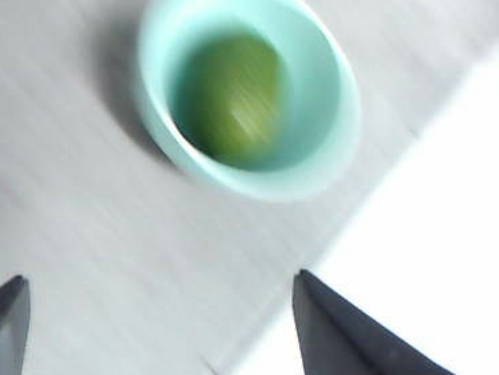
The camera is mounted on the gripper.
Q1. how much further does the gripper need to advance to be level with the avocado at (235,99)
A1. 20 centimetres

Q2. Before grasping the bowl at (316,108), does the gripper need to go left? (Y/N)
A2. N

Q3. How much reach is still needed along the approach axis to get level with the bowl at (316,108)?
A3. 22 centimetres

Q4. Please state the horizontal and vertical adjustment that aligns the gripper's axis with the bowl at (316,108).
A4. 8 centimetres to the right; 3 centimetres down

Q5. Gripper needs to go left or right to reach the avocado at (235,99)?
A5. right

